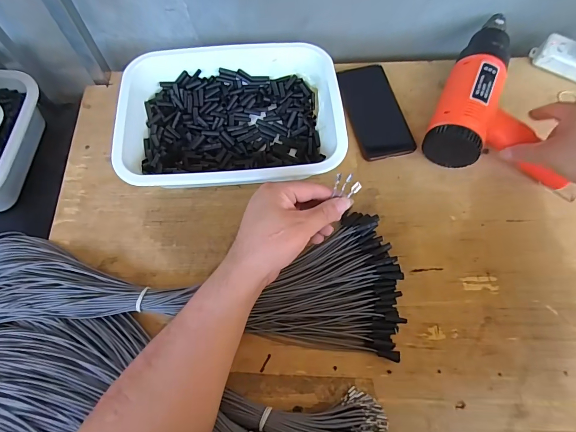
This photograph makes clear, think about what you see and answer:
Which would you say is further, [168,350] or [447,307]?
[447,307]

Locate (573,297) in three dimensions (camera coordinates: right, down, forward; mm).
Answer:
(341, 99, 432)

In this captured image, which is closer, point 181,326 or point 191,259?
point 181,326

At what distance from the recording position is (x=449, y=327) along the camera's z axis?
41.8 centimetres

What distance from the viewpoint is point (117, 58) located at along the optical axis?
581 millimetres

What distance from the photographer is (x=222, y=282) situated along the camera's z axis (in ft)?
1.02

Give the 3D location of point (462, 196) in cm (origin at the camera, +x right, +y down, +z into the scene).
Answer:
(23.6, -2.7, 48.1)

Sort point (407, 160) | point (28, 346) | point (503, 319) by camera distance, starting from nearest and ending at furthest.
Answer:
1. point (28, 346)
2. point (503, 319)
3. point (407, 160)

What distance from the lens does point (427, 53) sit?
620 mm

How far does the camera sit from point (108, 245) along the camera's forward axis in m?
0.44

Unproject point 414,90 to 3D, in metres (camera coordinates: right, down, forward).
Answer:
(0.196, -0.197, 0.547)

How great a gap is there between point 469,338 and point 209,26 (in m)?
0.59

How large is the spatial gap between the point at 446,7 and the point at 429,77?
125mm

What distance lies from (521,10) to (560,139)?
288mm

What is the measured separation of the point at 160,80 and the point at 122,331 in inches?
14.04

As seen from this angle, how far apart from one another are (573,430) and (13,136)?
0.78m

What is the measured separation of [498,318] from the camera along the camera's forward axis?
1.388 ft

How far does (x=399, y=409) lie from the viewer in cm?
38.3

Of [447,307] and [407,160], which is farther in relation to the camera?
[407,160]

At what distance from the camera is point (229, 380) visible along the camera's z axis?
388 mm

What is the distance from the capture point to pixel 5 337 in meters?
0.38

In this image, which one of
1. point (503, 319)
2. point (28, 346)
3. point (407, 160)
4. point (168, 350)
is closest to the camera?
point (168, 350)

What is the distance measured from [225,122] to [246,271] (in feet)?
0.88
